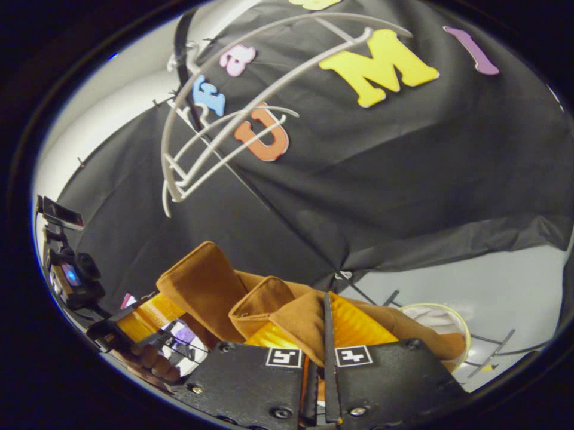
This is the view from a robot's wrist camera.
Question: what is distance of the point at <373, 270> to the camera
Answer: approximately 46.9 in

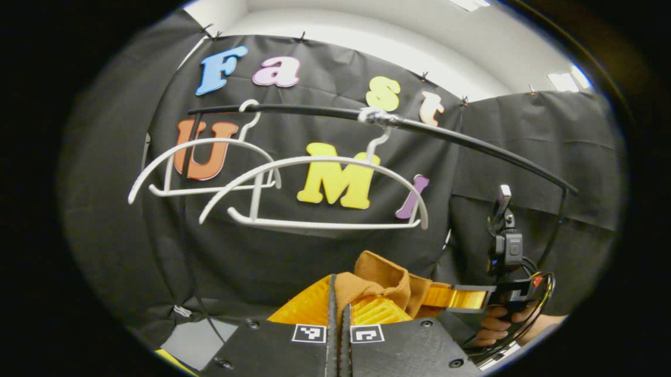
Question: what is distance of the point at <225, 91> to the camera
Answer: approximately 24.4 in

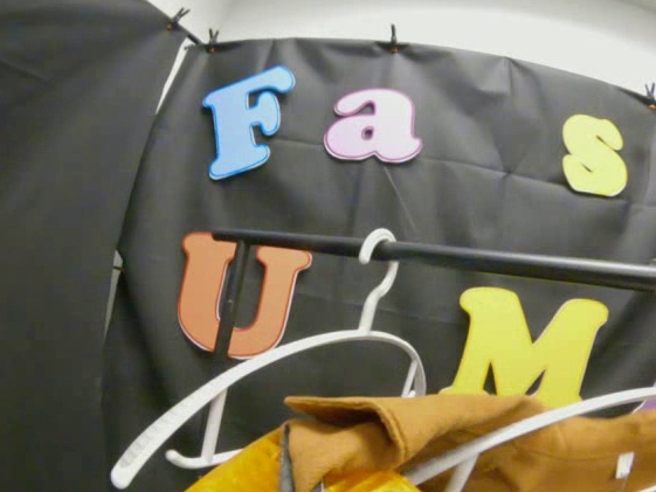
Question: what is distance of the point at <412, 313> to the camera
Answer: approximately 27.0 in

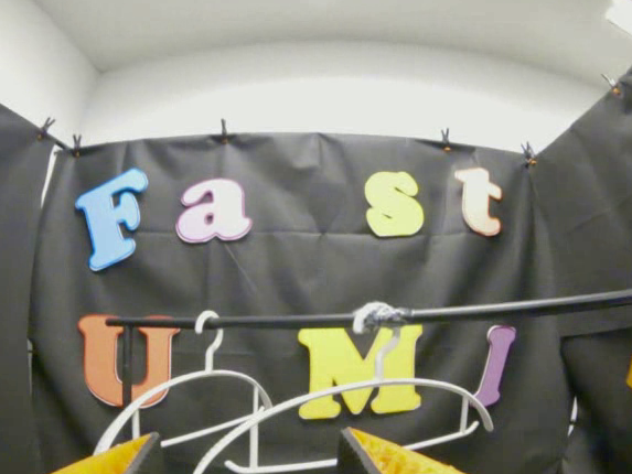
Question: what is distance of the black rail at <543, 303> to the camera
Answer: approximately 10.5 in

